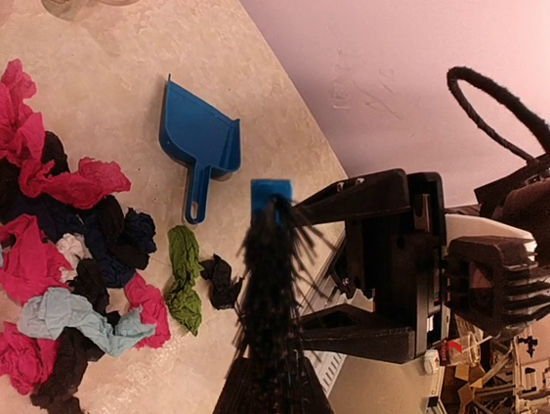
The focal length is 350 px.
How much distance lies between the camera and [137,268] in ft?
0.97

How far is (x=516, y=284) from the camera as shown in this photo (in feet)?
0.30

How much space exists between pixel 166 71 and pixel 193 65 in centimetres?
5.9

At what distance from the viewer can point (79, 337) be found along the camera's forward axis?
0.711ft

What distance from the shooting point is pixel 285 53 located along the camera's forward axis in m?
0.73

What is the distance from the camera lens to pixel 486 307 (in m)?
0.11

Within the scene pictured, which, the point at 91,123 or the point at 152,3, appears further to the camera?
the point at 152,3

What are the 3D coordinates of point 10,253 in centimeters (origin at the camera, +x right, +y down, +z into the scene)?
(-18.5, 3.3, 19.1)

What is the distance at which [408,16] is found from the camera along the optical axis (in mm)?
573

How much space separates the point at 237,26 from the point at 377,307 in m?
0.58

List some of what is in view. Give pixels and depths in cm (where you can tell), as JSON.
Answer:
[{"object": "crumpled coloured paper scraps", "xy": [31, 263], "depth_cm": 20.0}, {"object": "black-bristled blue brush", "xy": [268, 288]}]

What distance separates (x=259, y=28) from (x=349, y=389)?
2.446ft

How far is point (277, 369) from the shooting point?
6.9 cm

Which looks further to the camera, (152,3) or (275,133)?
(275,133)

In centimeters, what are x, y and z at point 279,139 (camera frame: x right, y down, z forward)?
(0.8, -11.1, 56.4)

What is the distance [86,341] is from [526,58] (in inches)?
31.07

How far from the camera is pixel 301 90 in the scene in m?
0.75

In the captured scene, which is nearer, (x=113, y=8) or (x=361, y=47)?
(x=113, y=8)
